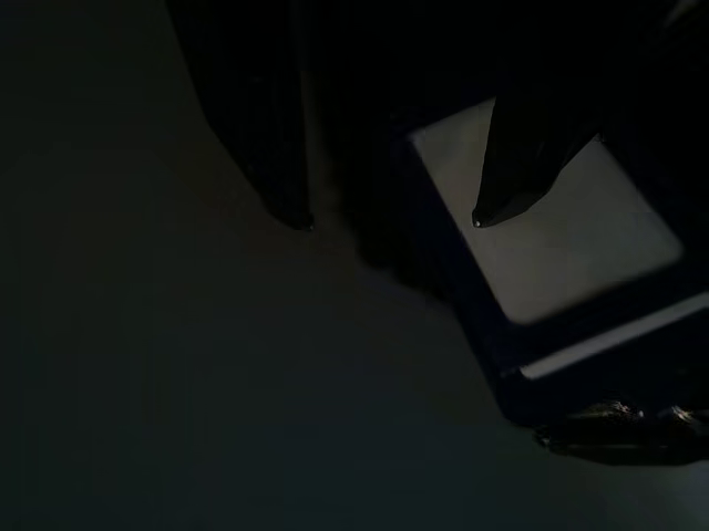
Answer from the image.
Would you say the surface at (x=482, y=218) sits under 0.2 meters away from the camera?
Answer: Yes
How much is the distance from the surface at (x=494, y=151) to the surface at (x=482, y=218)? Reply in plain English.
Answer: A straight line from the surface at (x=494, y=151) to the surface at (x=482, y=218) would be 0.018 meters long.
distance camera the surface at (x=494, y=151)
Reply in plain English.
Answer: The camera sees the surface at (x=494, y=151) at a depth of 0.089 meters.
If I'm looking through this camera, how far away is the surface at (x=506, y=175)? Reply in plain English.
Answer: Judging by eye, the surface at (x=506, y=175) is 0.087 meters from the camera.
